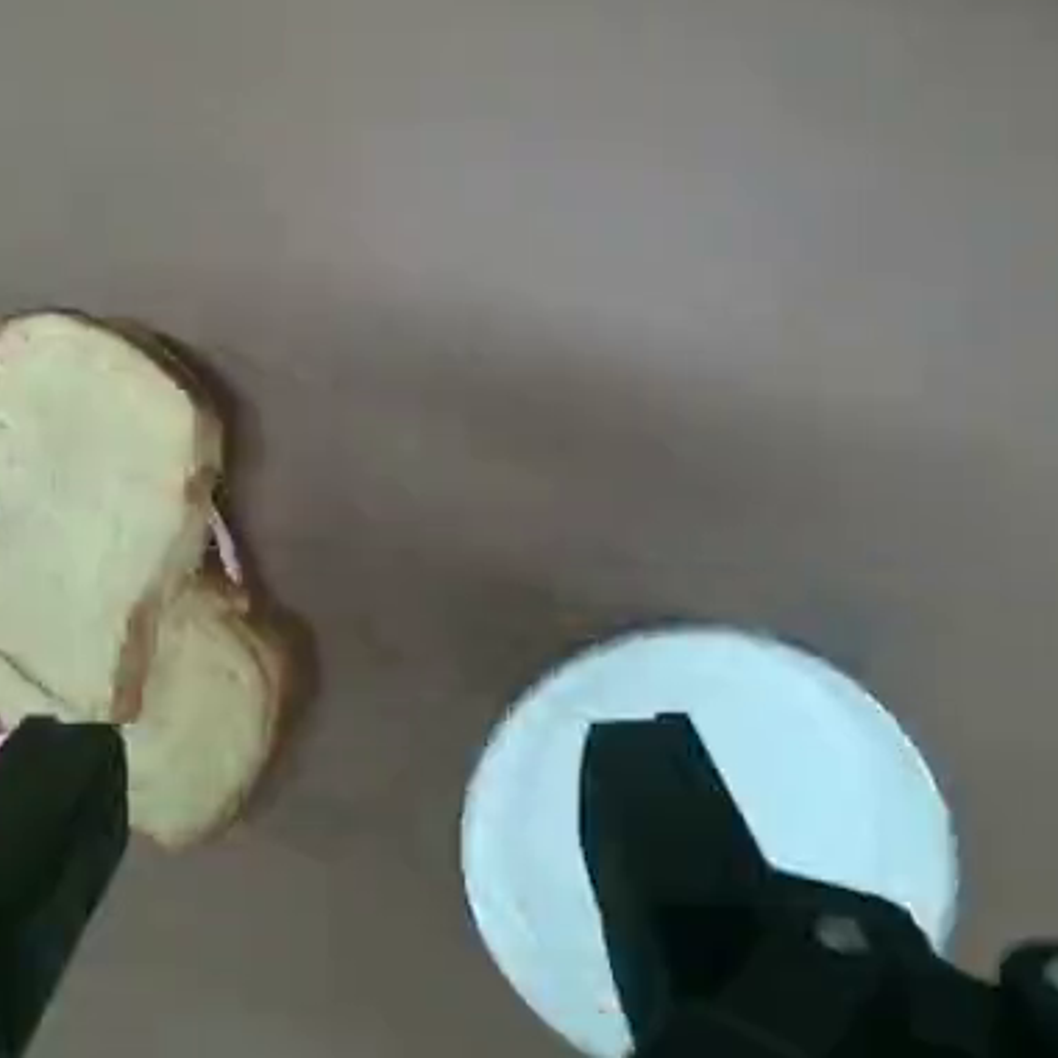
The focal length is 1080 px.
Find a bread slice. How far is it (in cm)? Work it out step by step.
Location: (82, 460)
Endpoints: (12, 663), (137, 342)
Apparent span = sqrt((137 - 12)^2 + (663 - 342)^2) = 344 px
Actual span: about 14.0 cm
Depth = focal length * actual span / apparent span = 1080 * 14.0 / 344 = 44.0 cm
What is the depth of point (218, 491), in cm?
45.7
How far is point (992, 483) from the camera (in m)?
0.410
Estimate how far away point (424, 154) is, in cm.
43.3
